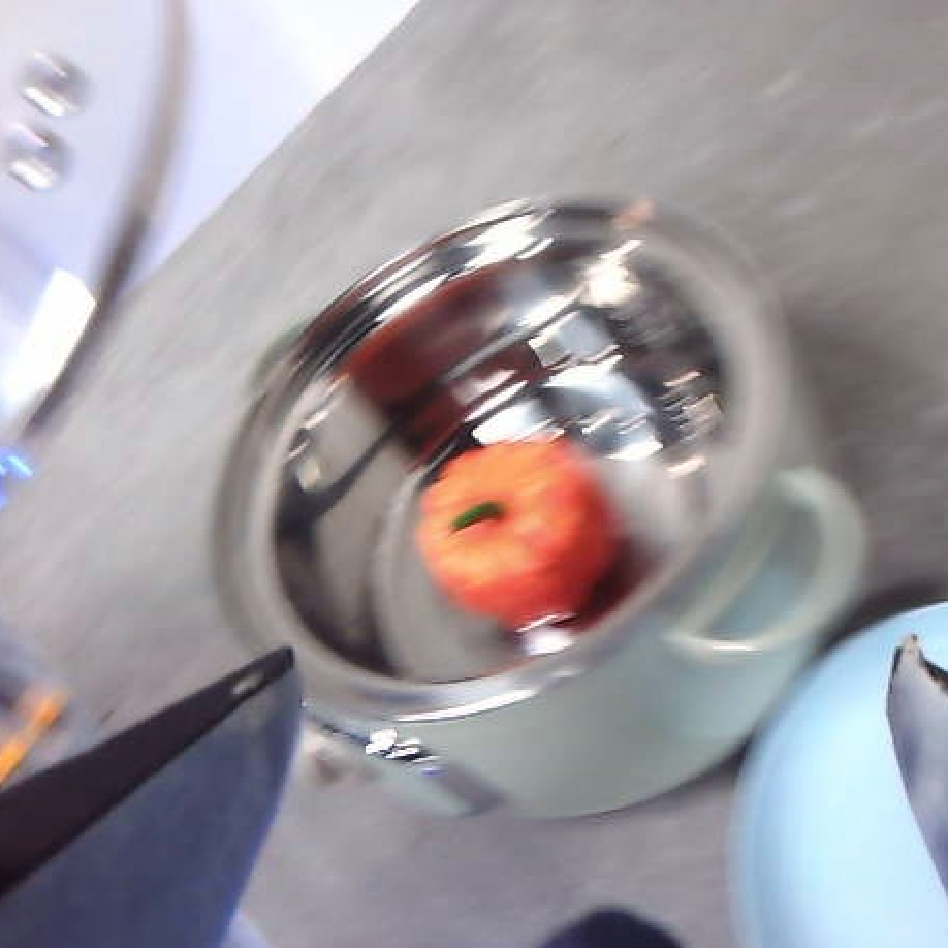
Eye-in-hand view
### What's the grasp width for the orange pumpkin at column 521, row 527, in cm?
7.7 cm

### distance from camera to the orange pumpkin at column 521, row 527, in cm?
36.1 cm

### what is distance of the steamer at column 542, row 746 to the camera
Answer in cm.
31.3 cm

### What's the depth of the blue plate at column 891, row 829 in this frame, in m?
0.352 m

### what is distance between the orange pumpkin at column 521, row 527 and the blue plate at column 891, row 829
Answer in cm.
18.0 cm

